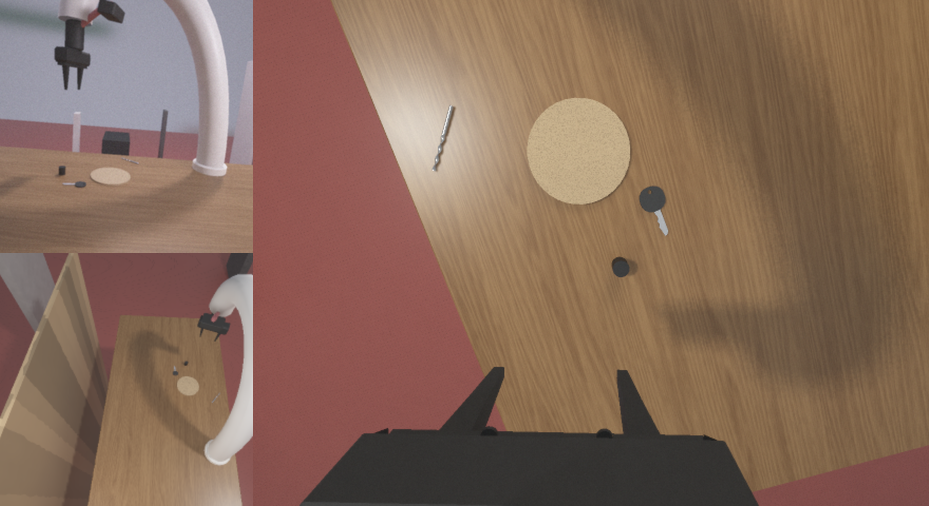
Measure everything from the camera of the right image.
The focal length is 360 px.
Identify whichever of the key at <654, 203> and the spot at <896, 446> lies farther from the camera.
The spot at <896, 446>.
Is the camera closer to the spot at <319, 286> than to the spot at <695, 94>? (yes/no)
No.
Which of these is closer to the viewer: the spot at <380, 427> or the spot at <711, 46>?
The spot at <711, 46>.
If I'm looking through this camera, how far away is the cap at <620, 267>?
0.337 metres.
So how far away from us is the coaster at <578, 150> in this picture?
0.329 metres.
Would you say the spot at <857, 30> sits under 0.2 metres away from the camera? (yes/no)
No.
Camera-to-spot at <528, 303> range?
0.362 metres.
